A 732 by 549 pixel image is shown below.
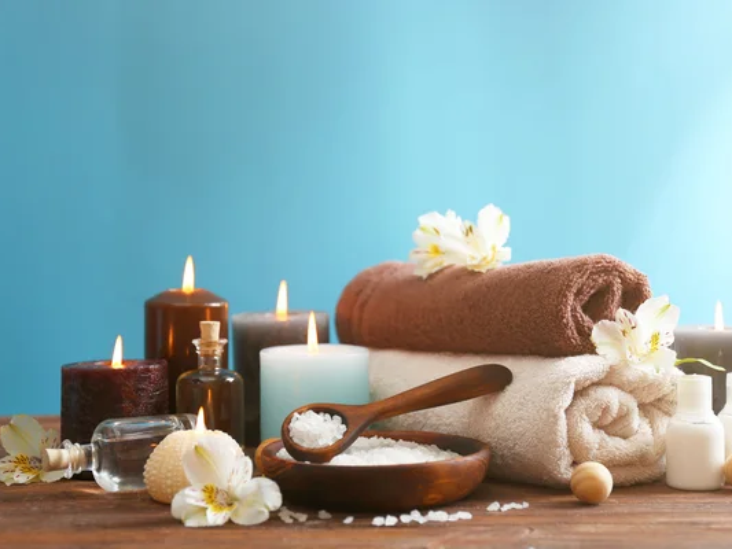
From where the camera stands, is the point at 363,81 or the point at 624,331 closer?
the point at 624,331

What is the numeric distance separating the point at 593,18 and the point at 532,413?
1.05 metres

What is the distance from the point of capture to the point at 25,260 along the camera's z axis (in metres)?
1.56

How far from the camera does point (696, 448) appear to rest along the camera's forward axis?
30.7 inches

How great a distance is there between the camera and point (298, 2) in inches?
62.5

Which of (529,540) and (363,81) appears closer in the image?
(529,540)

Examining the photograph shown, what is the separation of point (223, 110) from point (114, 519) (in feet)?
3.32

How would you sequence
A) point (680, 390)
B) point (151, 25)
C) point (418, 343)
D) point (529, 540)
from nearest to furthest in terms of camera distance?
point (529, 540) → point (680, 390) → point (418, 343) → point (151, 25)

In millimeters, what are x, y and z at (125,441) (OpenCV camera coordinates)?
(-208, 145, 800)

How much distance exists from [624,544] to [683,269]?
1.15 meters

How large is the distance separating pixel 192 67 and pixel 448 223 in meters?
0.76

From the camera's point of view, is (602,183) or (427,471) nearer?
(427,471)

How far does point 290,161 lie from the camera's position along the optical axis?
5.27ft

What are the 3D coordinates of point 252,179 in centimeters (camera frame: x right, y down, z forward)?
(-20, -17, 160)

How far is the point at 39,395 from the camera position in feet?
5.24

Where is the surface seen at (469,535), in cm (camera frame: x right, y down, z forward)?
(7, 18, 64)

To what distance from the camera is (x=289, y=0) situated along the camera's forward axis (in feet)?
5.21

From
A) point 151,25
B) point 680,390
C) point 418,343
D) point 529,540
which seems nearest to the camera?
point 529,540

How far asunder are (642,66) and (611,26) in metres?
0.09

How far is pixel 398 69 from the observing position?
1.62 metres

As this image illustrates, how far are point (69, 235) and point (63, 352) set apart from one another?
0.66 feet

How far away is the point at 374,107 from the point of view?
1619 millimetres

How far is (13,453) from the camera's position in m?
0.88
